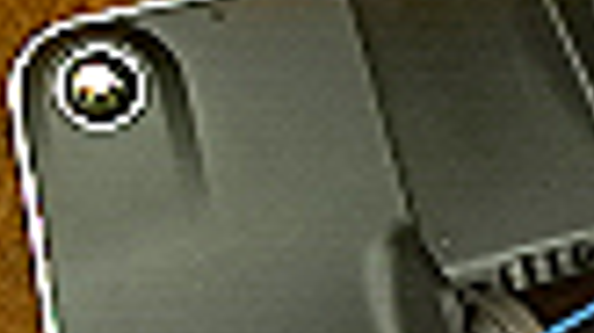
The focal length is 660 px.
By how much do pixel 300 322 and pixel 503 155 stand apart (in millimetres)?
195

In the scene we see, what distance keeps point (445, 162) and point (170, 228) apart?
19.3cm

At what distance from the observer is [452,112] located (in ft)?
1.565

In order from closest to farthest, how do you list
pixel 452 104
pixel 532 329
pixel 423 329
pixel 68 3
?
pixel 532 329
pixel 423 329
pixel 452 104
pixel 68 3

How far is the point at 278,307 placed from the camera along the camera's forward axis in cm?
39.9

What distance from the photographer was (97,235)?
1.340 feet

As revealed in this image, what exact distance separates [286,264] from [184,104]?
0.120 meters

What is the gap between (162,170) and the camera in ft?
1.376

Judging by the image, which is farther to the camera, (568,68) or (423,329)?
(568,68)

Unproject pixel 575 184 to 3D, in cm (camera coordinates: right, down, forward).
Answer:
(20.9, 1.4, 47.2)

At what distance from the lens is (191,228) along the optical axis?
1.354ft

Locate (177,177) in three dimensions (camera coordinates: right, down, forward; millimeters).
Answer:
(-72, 7, 419)

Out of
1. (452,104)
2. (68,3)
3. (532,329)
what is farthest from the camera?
(68,3)

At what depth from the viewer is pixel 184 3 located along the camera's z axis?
446 millimetres

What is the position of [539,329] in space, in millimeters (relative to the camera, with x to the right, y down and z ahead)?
(127, 86, 334)

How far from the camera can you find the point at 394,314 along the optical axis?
0.403 m

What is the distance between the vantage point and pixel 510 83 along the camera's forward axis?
495 millimetres

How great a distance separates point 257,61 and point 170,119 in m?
0.067

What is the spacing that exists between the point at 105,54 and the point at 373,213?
0.197m

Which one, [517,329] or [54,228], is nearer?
[517,329]

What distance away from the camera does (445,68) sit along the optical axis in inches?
19.27

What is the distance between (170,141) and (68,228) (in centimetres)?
7.7

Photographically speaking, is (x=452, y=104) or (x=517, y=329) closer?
(x=517, y=329)
